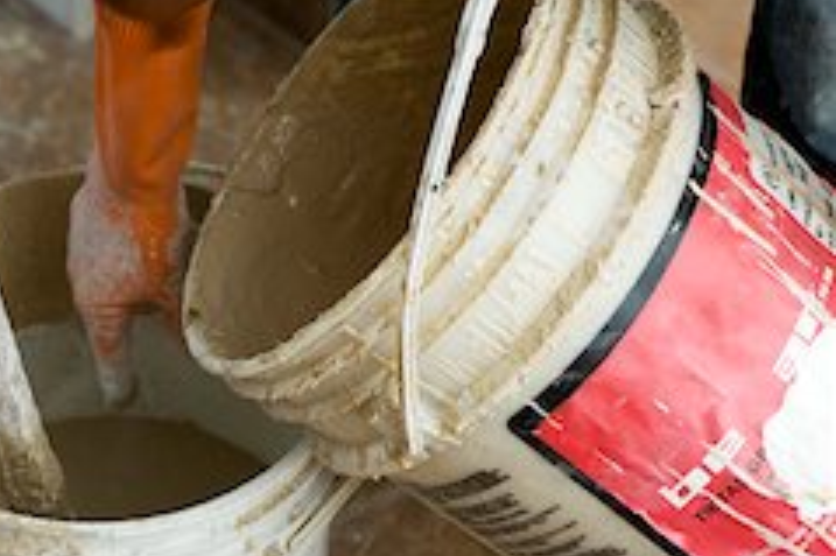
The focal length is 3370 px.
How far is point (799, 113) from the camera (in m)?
2.20
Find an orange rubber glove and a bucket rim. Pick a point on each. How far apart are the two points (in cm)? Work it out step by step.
Orange rubber glove: at (134, 180), depth ≈ 206.2 cm
Bucket rim: at (33, 526), depth ≈ 198.7 cm
Gap across the image ≈ 22.3 cm
Depth gap = 206.2 − 198.7 = 7.5 cm
Total distance = √(gap across the image² + depth gap²) = √(22.3² + 7.5²) = 23.5 cm
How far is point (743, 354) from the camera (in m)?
1.97
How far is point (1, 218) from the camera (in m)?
2.17
